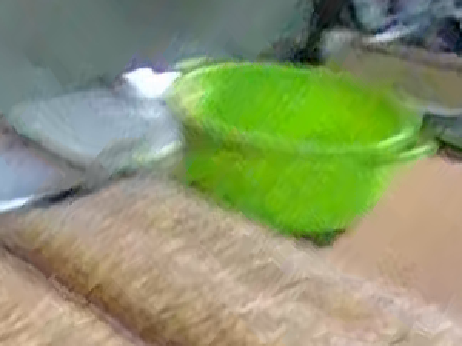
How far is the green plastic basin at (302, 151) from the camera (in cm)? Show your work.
Endpoints: (169, 88), (389, 183)
True size ≈ 21.1 cm
Apparent size = √((389 - 169)² + (183 - 88)²) = 240 px
Focal length ≈ 960 px
Depth = focal length · true size / apparent size = 960 · 21.1 / 240 = 84.4 cm
